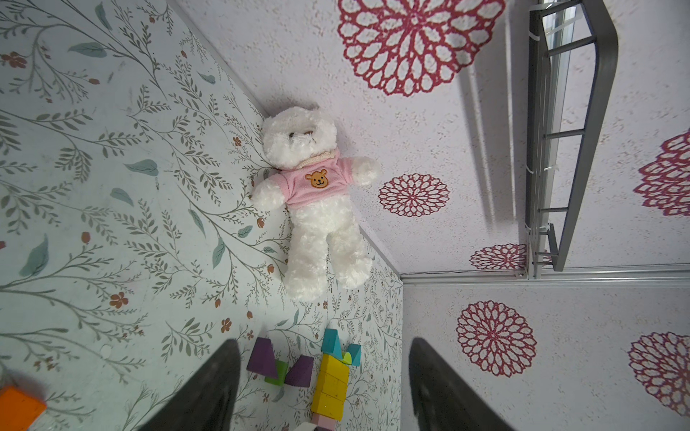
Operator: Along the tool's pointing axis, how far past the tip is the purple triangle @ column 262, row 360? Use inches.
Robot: 5.8in
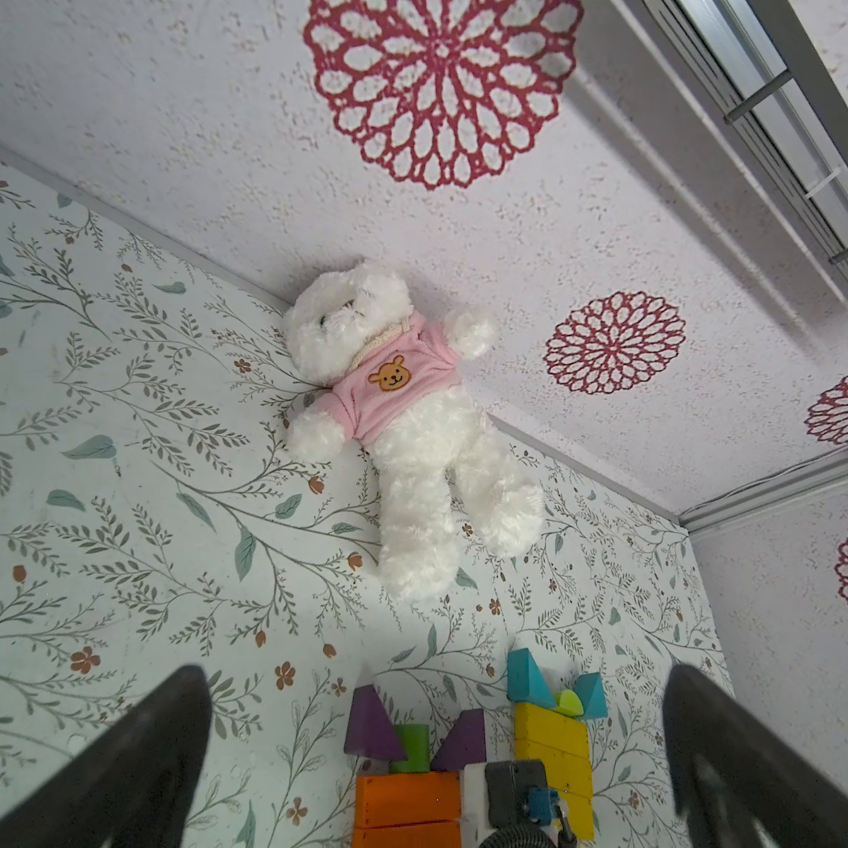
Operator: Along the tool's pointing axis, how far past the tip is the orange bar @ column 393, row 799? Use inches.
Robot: 5.1in
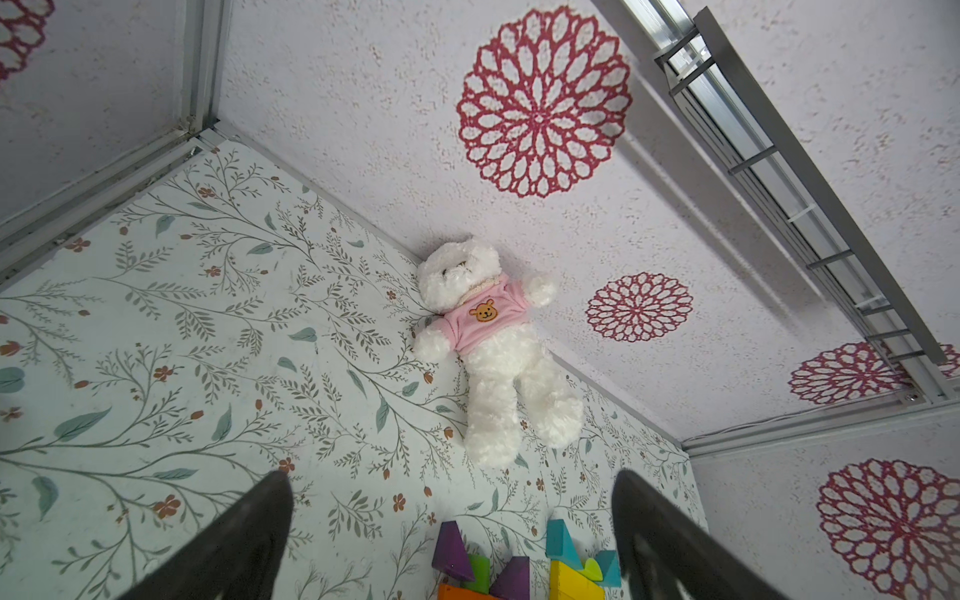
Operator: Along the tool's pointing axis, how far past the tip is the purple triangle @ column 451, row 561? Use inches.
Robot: 5.2in
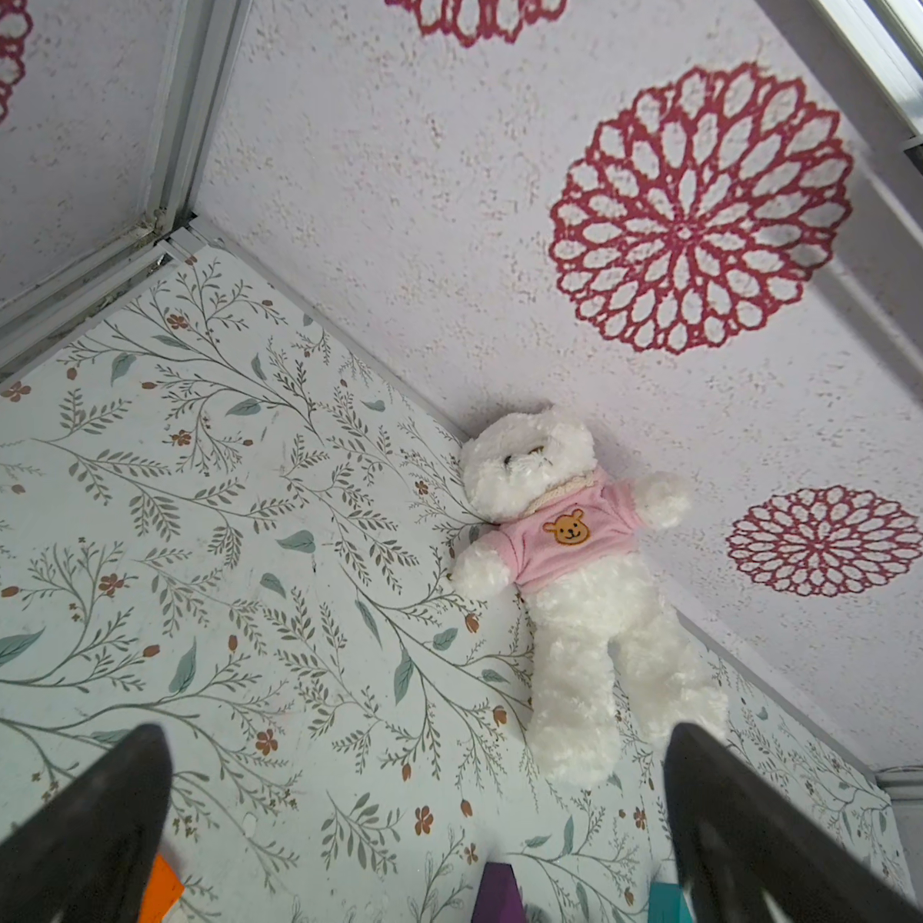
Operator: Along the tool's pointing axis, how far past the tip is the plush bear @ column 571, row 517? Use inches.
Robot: 13.1in
